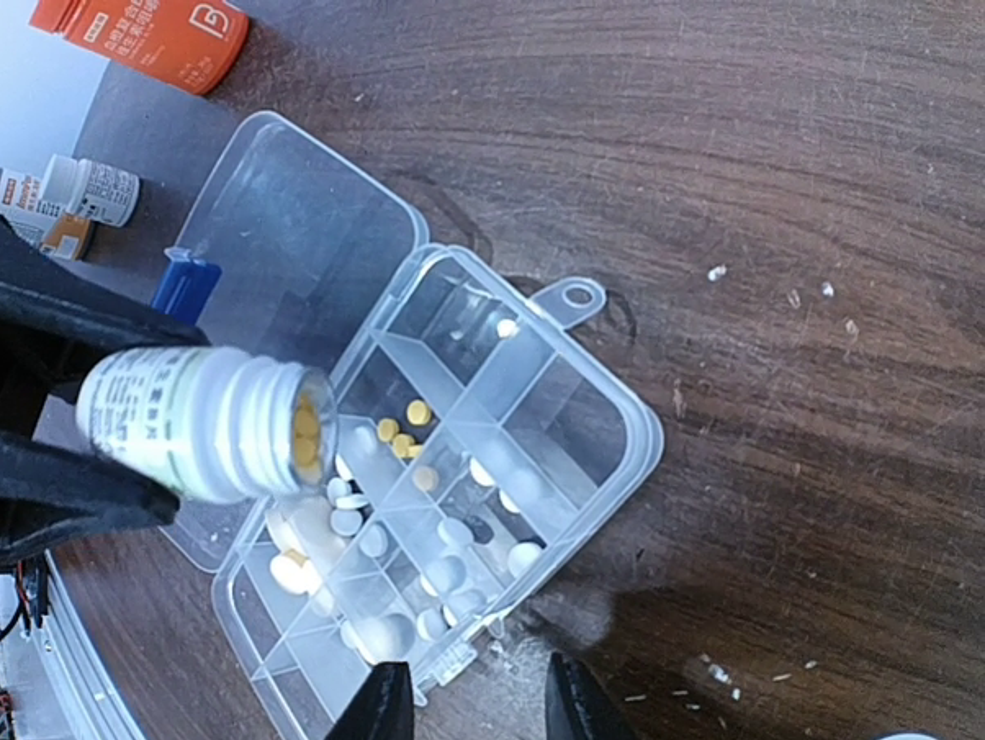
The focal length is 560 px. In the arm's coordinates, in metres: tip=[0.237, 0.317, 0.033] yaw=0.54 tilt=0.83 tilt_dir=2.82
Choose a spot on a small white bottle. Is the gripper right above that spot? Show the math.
Small white bottle: at (98, 192)
Spot straight below the gripper: (535, 658)
Offset right in the picture: about -0.250 m
Offset up in the picture: about 0.199 m
Picture right, in the arm's axes = (cos(yaw), sin(yaw)) = (cos(0.54), sin(0.54)) = (0.858, 0.514)
Picture up, in the arm's axes = (-sin(yaw), cos(yaw)) = (-0.514, 0.858)
Move = offset right * picture right + offset up * picture up = -0.250 * (0.858, 0.514) + 0.199 * (-0.514, 0.858) = (-0.317, 0.042) m
Goal = tip + move = (0.237, 0.317) + (-0.317, 0.042) = (-0.080, 0.359) m
Distance to move = sqrt((-0.317)^2 + 0.042^2) = 0.320 m
Lined up (within 0.02 m)? 0.320 >= 0.02, so no
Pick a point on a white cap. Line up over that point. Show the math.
White cap: at (59, 179)
Spot straight below the gripper: (535, 658)
Offset right in the picture: about -0.252 m
Offset up in the picture: about 0.201 m
Picture right, in the arm's axes = (cos(yaw), sin(yaw)) = (cos(0.54), sin(0.54)) = (0.858, 0.514)
Picture up, in the arm's axes = (-sin(yaw), cos(yaw)) = (-0.514, 0.858)
Move = offset right * picture right + offset up * picture up = -0.252 * (0.858, 0.514) + 0.201 * (-0.514, 0.858) = (-0.320, 0.043) m
Goal = tip + move = (0.237, 0.317) + (-0.320, 0.043) = (-0.083, 0.360) m
Distance to move = sqrt((-0.320)^2 + 0.043^2) = 0.323 m
Already lined up (within 0.02 m)? 0.323 >= 0.02, so no
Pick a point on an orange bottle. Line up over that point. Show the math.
Orange bottle: at (184, 41)
Spot straight below the gripper: (535, 658)
Offset right in the picture: about -0.149 m
Offset up in the picture: about 0.239 m
Picture right, in the arm's axes = (cos(yaw), sin(yaw)) = (cos(0.54), sin(0.54)) = (0.858, 0.514)
Picture up, in the arm's axes = (-sin(yaw), cos(yaw)) = (-0.514, 0.858)
Move = offset right * picture right + offset up * picture up = -0.149 * (0.858, 0.514) + 0.239 * (-0.514, 0.858) = (-0.251, 0.128) m
Goal = tip + move = (0.237, 0.317) + (-0.251, 0.128) = (-0.014, 0.445) m
Distance to move = sqrt((-0.251)^2 + 0.128^2) = 0.282 m
Already lined up (within 0.02 m)? 0.282 >= 0.02, so no
